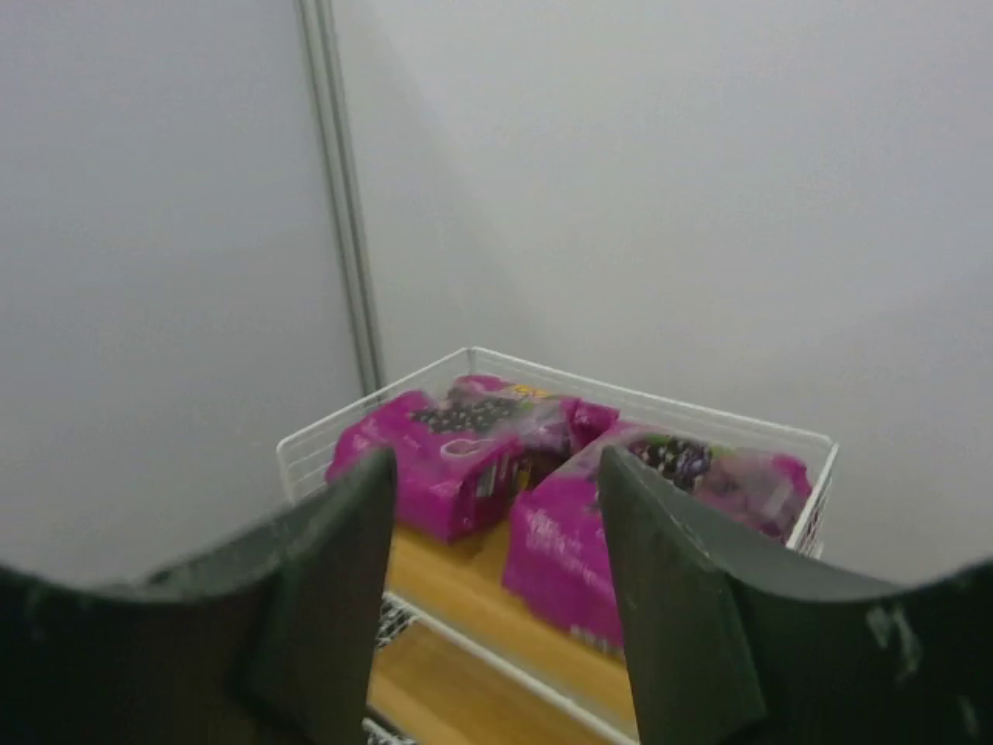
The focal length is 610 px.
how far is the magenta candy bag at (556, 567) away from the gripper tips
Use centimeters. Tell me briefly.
It measures 17.5 centimetres.
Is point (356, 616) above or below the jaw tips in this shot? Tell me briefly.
In the shot, point (356, 616) is below the jaw tips.
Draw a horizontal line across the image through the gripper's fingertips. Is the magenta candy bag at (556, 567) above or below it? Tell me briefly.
The magenta candy bag at (556, 567) appears below the gripper's fingertips in the image.
